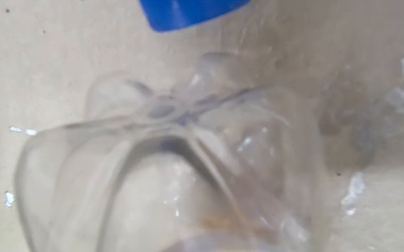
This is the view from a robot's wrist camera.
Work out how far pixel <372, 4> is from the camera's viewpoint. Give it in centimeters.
9.9 cm

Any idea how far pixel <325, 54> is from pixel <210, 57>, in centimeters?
3.9 cm

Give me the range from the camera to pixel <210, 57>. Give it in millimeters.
121 mm

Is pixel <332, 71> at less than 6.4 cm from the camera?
no

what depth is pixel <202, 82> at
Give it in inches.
4.9 in

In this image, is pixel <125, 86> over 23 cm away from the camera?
no

